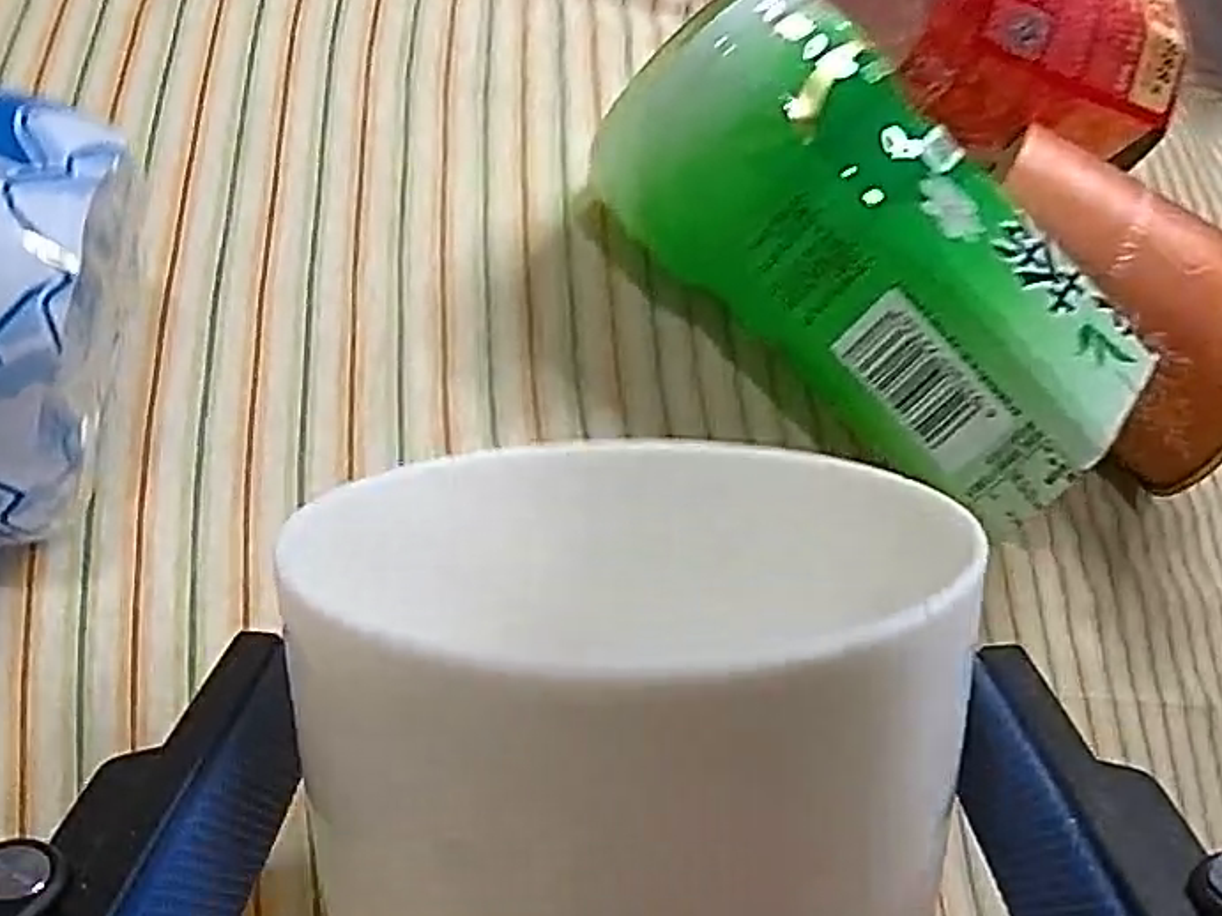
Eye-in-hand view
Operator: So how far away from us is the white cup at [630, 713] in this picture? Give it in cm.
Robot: Seen from the camera, the white cup at [630, 713] lies at a depth of 7.9 centimetres.
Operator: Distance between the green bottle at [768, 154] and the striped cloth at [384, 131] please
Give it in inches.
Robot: As the crow flies, the green bottle at [768, 154] to the striped cloth at [384, 131] is 3.5 inches.
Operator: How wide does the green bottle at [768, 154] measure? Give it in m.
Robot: A gripper closing on the green bottle at [768, 154] needs an opening of about 0.055 metres.
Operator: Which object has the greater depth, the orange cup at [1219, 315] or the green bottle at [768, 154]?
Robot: Of the orange cup at [1219, 315] and the green bottle at [768, 154], the one with the larger depth is the orange cup.
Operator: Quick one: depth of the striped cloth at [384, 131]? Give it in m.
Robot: The camera is separated from the striped cloth at [384, 131] by 0.234 metres.
